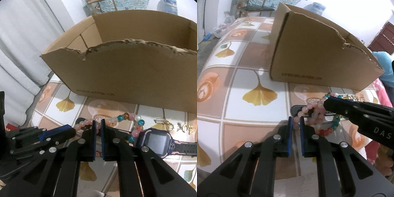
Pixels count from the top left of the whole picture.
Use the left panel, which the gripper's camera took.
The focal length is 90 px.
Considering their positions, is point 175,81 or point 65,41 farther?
point 65,41

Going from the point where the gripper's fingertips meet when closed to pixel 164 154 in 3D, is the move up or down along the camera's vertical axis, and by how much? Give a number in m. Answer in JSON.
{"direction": "down", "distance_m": 0.034}

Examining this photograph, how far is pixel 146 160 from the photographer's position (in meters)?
0.05

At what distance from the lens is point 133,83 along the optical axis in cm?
10.1

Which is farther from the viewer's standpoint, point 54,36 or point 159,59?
point 54,36

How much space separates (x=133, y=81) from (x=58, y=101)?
17.6cm

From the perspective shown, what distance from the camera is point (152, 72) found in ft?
0.25

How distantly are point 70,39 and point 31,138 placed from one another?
19.6cm

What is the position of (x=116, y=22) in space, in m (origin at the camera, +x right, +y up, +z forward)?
(0.053, 0.221, 0.201)

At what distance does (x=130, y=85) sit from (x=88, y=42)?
6.87 inches

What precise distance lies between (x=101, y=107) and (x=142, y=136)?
3.42 inches

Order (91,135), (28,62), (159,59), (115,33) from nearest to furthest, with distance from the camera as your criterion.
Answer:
(159,59), (91,135), (115,33), (28,62)

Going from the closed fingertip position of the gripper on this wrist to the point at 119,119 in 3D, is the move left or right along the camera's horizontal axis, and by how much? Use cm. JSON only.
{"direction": "right", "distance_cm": 3.2}

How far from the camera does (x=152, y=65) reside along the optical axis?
0.223ft

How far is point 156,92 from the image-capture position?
9.9 centimetres

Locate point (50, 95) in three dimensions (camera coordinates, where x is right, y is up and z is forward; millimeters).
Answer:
(-132, 9, 231)

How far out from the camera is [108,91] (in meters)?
0.14

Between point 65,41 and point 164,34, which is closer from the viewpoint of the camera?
point 65,41

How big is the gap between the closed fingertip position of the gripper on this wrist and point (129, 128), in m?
0.05

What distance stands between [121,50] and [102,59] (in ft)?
0.07

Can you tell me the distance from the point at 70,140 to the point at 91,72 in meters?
0.12

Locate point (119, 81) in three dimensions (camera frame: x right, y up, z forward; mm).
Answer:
(25, 20, 109)

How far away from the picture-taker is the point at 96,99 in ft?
0.58

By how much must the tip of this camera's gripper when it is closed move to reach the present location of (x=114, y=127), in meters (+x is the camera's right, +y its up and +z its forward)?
(0.026, -0.006, 0.012)

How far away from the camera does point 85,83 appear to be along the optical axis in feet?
0.45

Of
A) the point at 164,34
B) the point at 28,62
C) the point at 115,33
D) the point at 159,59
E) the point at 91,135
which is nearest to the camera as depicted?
the point at 159,59

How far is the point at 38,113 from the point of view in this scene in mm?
214
